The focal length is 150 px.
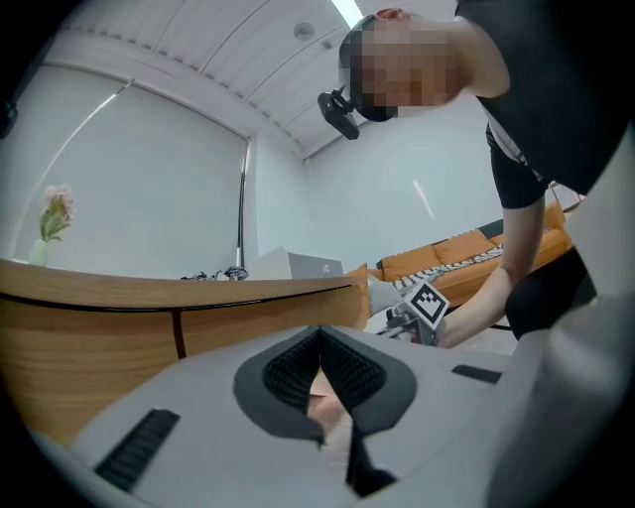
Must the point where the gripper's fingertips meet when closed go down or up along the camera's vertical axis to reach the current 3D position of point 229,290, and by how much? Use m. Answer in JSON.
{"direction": "up", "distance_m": 0.030}

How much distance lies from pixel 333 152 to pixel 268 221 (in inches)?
68.65

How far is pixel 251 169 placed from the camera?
4.708 feet

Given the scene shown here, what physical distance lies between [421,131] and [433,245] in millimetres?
1611

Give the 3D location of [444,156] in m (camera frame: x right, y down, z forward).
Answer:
(1.513, -1.172, 1.302)

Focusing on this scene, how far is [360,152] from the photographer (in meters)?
1.921

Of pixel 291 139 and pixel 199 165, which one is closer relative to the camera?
pixel 199 165

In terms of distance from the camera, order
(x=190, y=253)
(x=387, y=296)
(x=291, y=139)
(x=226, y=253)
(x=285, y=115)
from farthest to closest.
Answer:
(x=291, y=139) → (x=285, y=115) → (x=226, y=253) → (x=190, y=253) → (x=387, y=296)

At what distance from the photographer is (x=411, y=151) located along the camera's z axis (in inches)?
60.27

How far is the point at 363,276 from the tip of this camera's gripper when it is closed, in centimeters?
73.9

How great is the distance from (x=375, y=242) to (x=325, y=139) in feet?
6.176

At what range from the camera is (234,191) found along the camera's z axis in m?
1.329

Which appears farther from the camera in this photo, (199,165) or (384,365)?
(199,165)

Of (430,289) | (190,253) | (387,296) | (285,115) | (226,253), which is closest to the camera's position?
(430,289)

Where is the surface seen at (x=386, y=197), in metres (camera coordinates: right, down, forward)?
(0.827, -0.674, 1.680)

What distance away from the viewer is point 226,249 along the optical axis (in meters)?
1.162

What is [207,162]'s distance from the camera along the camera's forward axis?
43.20 inches

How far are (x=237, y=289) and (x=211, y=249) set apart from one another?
1254 mm

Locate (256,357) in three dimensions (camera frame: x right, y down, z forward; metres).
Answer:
(-0.033, 0.055, 0.066)

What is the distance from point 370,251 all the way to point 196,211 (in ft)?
5.823

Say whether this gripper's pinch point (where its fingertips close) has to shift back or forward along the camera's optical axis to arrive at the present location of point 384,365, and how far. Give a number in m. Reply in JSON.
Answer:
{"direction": "back", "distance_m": 0.048}

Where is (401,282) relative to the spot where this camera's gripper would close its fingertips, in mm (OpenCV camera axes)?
(586, 159, 878)

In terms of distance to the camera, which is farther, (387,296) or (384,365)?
(387,296)

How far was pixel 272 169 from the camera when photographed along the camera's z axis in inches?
62.65

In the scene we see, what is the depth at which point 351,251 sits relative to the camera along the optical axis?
6.045 ft

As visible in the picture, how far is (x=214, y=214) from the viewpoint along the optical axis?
1117 millimetres

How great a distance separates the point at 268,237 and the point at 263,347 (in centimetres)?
132.9
